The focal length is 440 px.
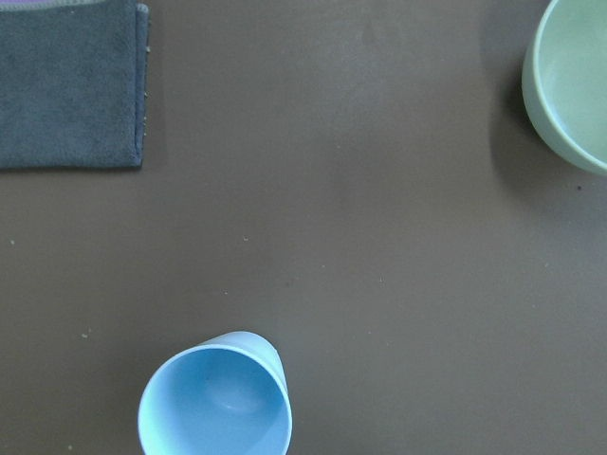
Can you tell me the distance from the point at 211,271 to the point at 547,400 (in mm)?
246

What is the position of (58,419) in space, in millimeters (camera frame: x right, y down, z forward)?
(-171, 135, 304)

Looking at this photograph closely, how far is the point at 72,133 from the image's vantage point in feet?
0.993

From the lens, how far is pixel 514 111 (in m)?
0.308

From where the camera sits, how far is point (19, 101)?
0.306 m

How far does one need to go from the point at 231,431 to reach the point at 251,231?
131 mm

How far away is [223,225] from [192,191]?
0.033 metres

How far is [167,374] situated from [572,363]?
26.4 centimetres

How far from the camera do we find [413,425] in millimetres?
298

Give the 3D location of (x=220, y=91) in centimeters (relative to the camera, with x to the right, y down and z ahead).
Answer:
(-6.0, -9.6, 31.4)

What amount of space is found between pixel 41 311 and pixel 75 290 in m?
0.028

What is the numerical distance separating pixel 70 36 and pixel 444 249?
0.987 ft

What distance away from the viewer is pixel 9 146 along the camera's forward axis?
0.302 m

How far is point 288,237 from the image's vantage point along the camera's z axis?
307mm

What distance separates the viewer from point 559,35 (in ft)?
0.986

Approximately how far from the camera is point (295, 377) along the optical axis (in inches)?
11.89

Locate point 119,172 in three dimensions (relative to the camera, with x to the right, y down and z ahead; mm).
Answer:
(-132, -39, 312)

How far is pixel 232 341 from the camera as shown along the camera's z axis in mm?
247
